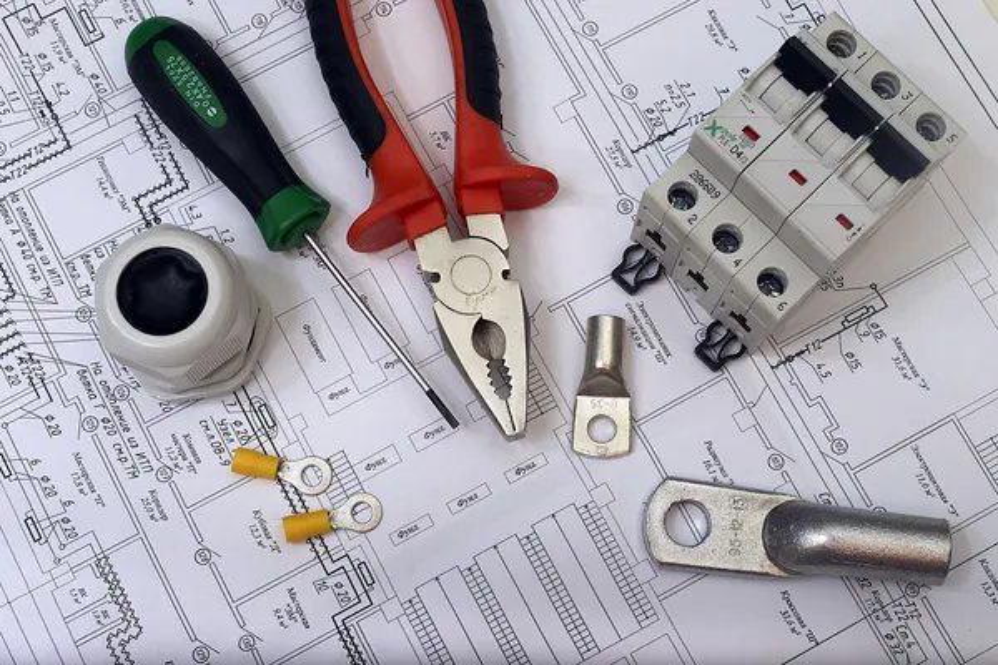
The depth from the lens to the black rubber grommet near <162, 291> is 48.6 centimeters.
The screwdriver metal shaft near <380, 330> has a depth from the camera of 50.9 centimeters.
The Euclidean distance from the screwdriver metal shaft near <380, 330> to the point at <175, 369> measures 6.1 centimeters.
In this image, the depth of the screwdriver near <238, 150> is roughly 50.2 centimeters.
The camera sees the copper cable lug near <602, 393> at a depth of 51.1 centimeters.
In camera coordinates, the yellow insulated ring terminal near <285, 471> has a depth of 51.1 centimeters.
